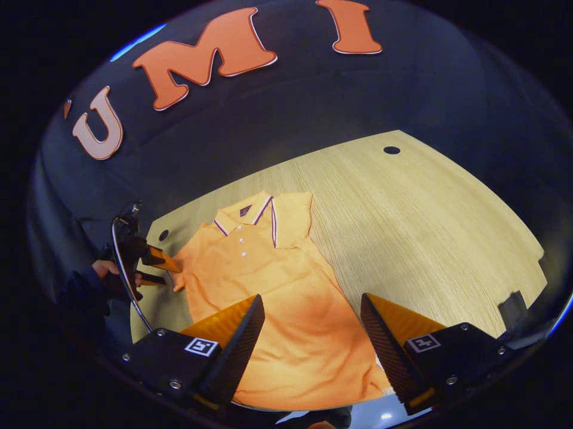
The z-distance from the camera to the dark cloth wall at 341,89 is 15.8 inches.
The distance from the camera to the point at 236,175 is 23.4 inches.
The image puts the shirt at 258,268 at a depth of 12.3 inches.
Checking the point at 181,282 against the point at 433,232, the farther from the camera turns out to be the point at 181,282.
The estimated depth of the point at 151,241 from the camera is 21.7 inches.
